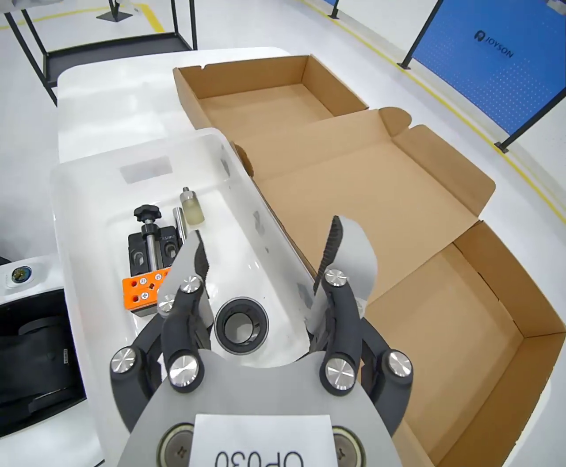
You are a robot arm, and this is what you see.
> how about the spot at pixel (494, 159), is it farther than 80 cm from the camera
yes
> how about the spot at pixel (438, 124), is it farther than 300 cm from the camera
no
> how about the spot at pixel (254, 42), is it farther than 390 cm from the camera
no
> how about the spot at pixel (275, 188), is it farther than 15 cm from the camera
yes
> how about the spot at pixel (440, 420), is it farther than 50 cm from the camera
no
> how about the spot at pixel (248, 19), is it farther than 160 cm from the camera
yes
